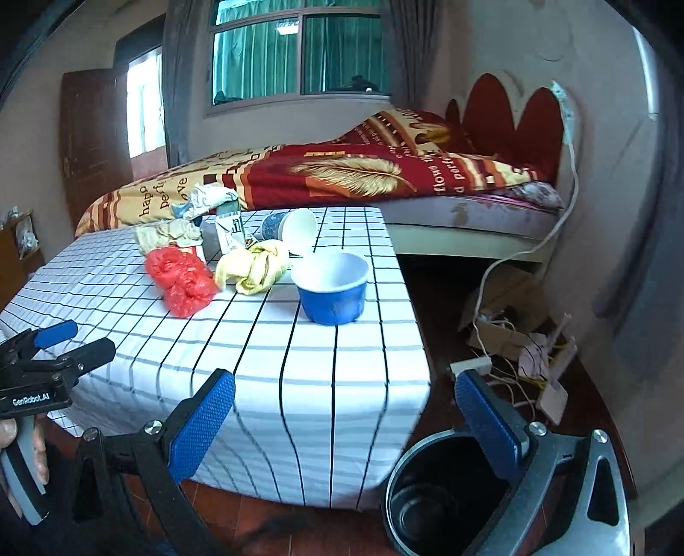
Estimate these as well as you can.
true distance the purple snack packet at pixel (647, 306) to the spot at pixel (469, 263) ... Not visible.
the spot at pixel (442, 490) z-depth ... 42.3 centimeters.
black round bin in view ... True.
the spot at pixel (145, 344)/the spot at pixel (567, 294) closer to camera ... The spot at pixel (145, 344).
